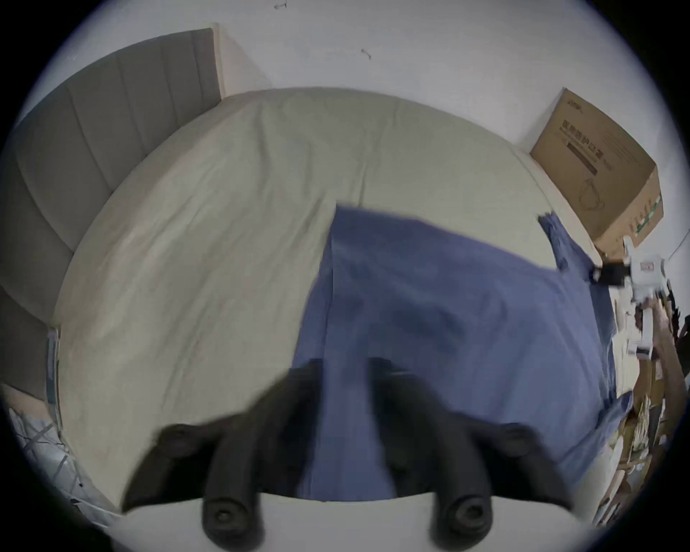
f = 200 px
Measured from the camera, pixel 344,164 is 26 centimeters away.
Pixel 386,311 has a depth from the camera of 17 centimeters.
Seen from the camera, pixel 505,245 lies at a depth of 23 centimeters.
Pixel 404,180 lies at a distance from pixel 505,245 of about 17 centimeters.
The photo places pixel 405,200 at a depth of 24 centimeters.
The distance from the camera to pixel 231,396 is 12 centimeters.
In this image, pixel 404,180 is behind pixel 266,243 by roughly 7 centimeters.
